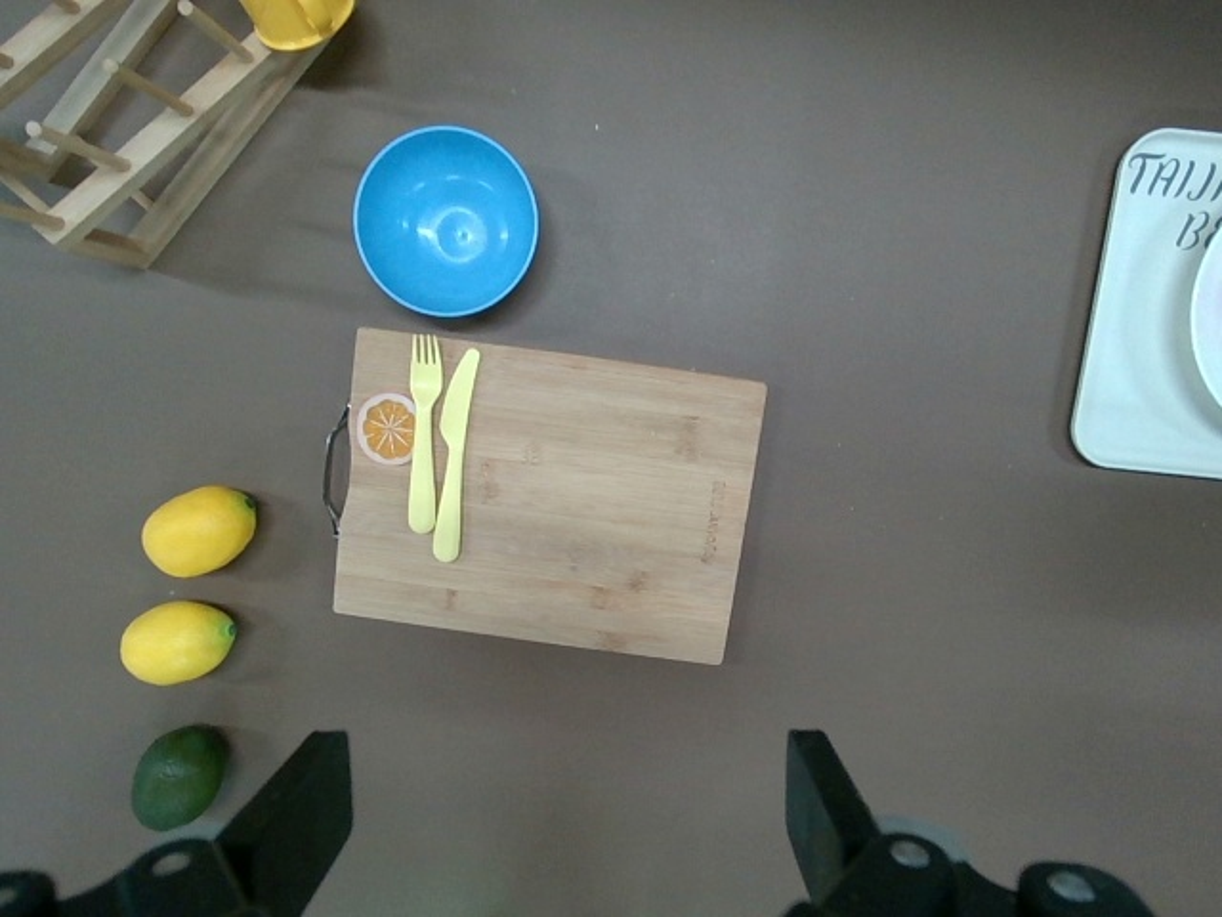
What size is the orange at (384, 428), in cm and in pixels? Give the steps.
Real size ≈ 5.5 cm
Edges: (384, 394), (384, 463)
Size in pixels = 463 − 394 = 69 px
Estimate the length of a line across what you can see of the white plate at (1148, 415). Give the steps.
Real size ≈ 26.5 cm
Edges: (1146, 136), (1146, 470)
Size in pixels = 470 − 136 = 334 px
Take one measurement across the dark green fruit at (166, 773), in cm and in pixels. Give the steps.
Real size ≈ 6.2 cm
Edges: (138, 767), (218, 786)
Size in pixels = √((218 − 138)² + (786 − 767)²) = 82 px
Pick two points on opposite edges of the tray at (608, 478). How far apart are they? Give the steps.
Real size ≈ 32.0 cm
Edges: (352, 469), (743, 525)
Size in pixels = √((743 − 352)² + (525 − 469)²) = 395 px
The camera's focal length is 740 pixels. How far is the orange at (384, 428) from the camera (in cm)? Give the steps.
Depth = focal length × real size ÷ size in pixels = 740 × 5.5 ÷ 69 = 59.0 cm
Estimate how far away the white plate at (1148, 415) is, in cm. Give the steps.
Depth = focal length × real size ÷ size in pixels = 740 × 26.5 ÷ 334 = 58.7 cm
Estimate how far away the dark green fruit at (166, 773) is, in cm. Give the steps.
Depth = focal length × real size ÷ size in pixels = 740 × 6.2 ÷ 82 = 56.0 cm
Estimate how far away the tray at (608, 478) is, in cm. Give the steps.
Depth = focal length × real size ÷ size in pixels = 740 × 32.0 ÷ 395 = 59.9 cm
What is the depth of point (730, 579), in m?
0.610
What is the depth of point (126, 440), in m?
0.603
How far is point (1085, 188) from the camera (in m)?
0.580
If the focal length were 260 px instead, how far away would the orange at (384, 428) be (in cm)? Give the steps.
Depth = focal length × real size ÷ size in pixels = 260 × 5.5 ÷ 69 = 20.7 cm
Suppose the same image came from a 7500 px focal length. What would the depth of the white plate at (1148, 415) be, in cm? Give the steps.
Depth = focal length × real size ÷ size in pixels = 7500 × 26.5 ÷ 334 = 595.1 cm
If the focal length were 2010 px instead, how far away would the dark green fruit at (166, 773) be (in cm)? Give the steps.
Depth = focal length × real size ÷ size in pixels = 2010 × 6.2 ÷ 82 = 152.0 cm
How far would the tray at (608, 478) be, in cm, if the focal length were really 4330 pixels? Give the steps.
Depth = focal length × real size ÷ size in pixels = 4330 × 32.0 ÷ 395 = 350.8 cm
